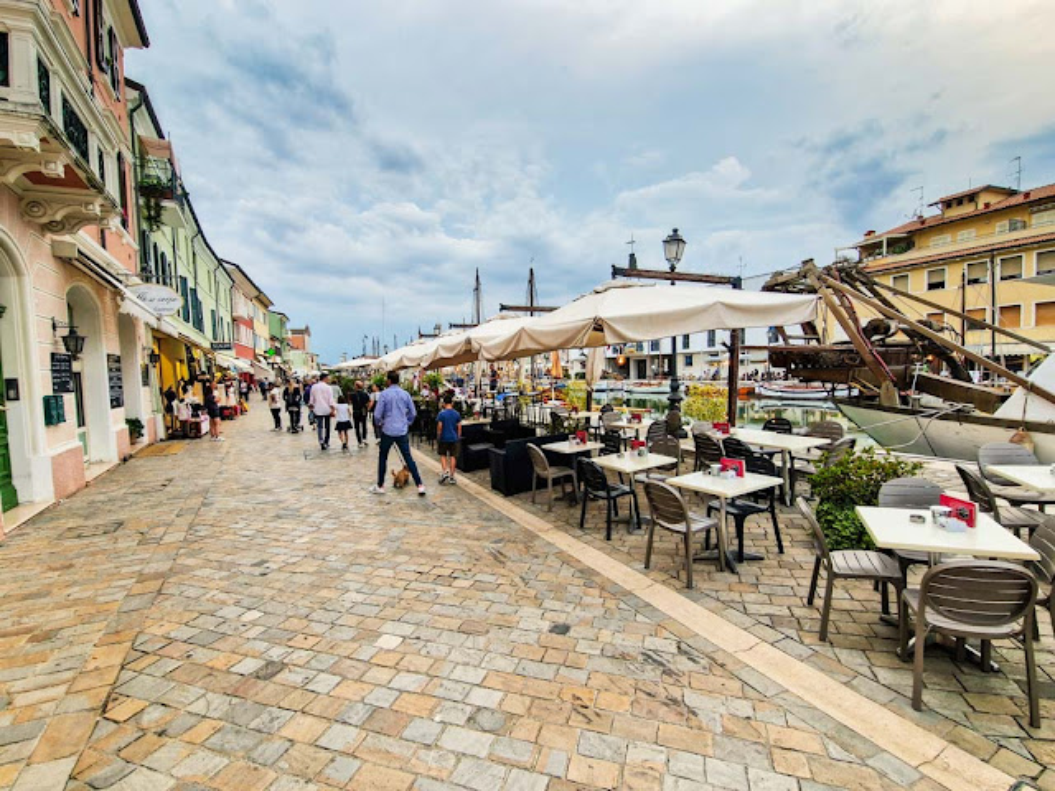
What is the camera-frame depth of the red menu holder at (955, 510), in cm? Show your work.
Opposite edges: (939, 504), (976, 516)
True span parallel to the image plane ~ 25.8 cm
Span in the image = sqrt((976 - 939)**2 + (516 - 504)**2) = 39 px
Focal length ~ 490 px
Depth = focal length * true span / span in the image = 490 * 25.8 / 39 = 324.2 cm
